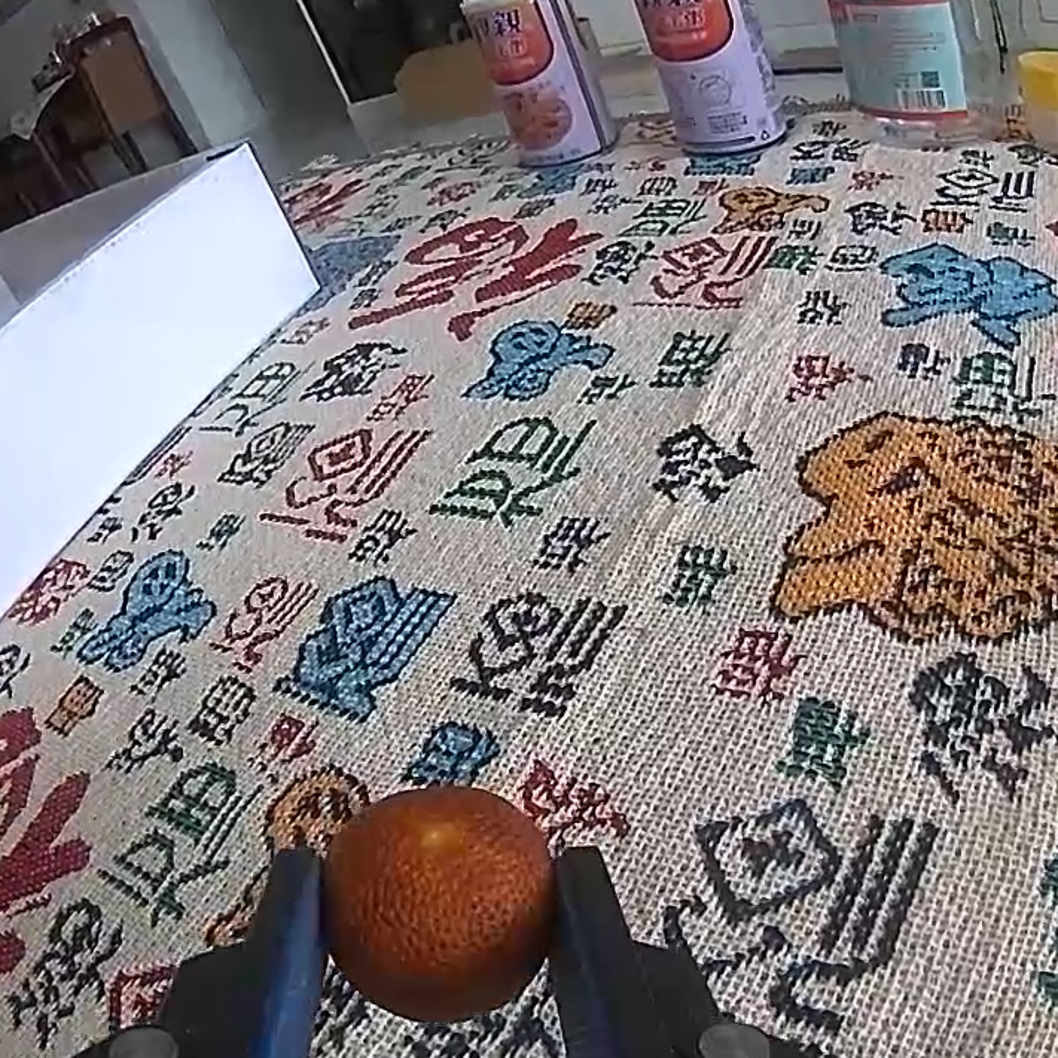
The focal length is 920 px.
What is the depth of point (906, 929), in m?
0.154
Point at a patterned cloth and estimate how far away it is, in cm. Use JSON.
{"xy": [1042, 615], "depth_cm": 18.6}
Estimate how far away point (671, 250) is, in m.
0.375
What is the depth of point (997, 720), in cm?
17.5
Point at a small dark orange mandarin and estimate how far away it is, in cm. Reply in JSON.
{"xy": [438, 877], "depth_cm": 11.0}
